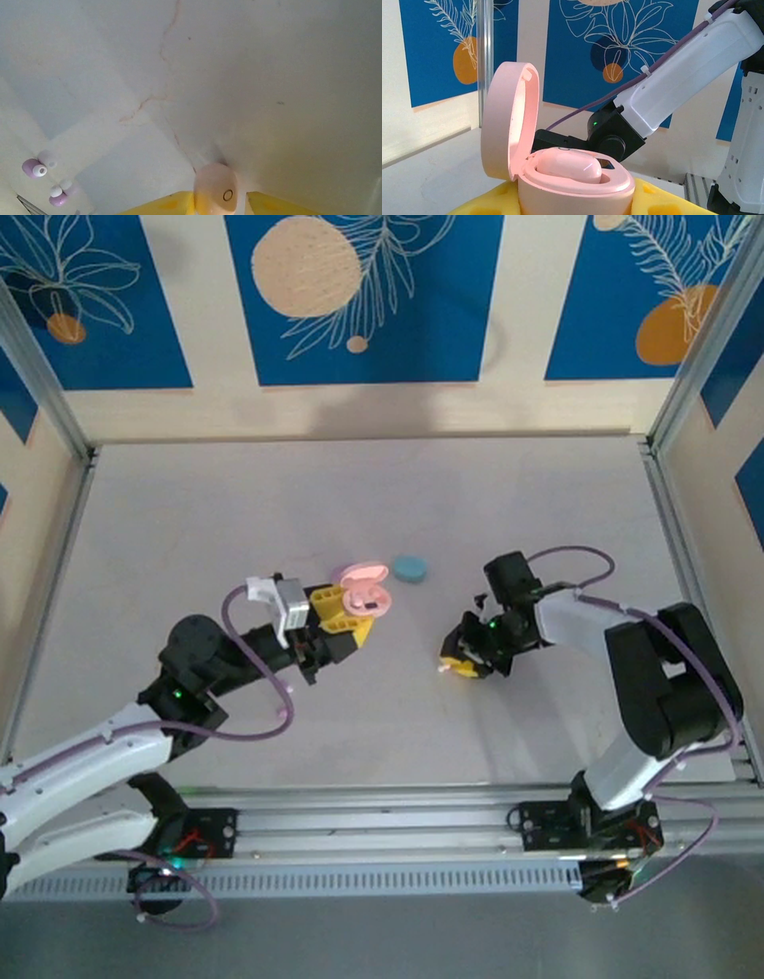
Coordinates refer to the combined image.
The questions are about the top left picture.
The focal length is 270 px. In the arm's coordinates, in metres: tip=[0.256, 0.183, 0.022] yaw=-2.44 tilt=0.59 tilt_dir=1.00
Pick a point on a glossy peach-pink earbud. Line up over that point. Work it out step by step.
Glossy peach-pink earbud: at (217, 193)
Going straight down, the gripper lands at: (220, 204)
Error right in the picture ≈ -0.001 m
Error up in the picture ≈ 0.006 m
Picture right, in the arm's axes = (cos(yaw), sin(yaw)) = (cos(-2.44), sin(-2.44)) = (-0.764, -0.645)
Picture up, in the arm's axes = (-sin(yaw), cos(yaw)) = (0.645, -0.764)
Move = error right × picture right + error up × picture up = -0.001 × (-0.764, -0.645) + 0.006 × (0.645, -0.764) = (0.005, -0.004) m
Target = tip + move = (0.256, 0.183) + (0.005, -0.004) = (0.261, 0.179) m
Length of the move = √(0.005² + (-0.004)²) = 0.006 m
Lined up to begin with (within 0.02 m)? 0.006 < 0.02, so yes
